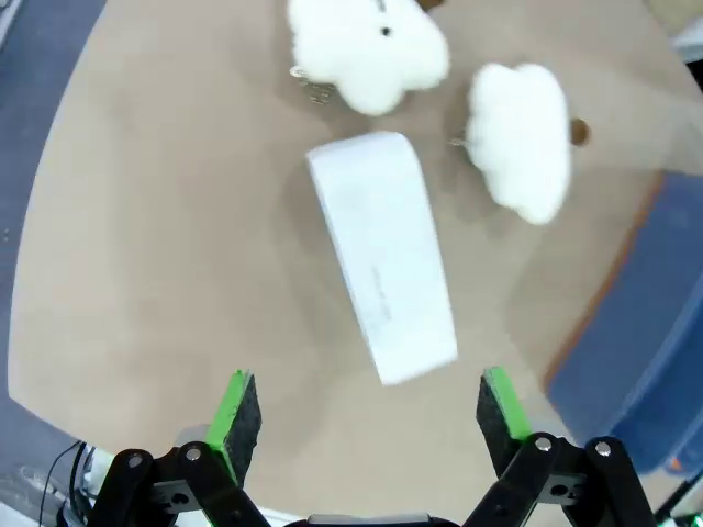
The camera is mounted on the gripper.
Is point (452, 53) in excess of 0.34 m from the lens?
No

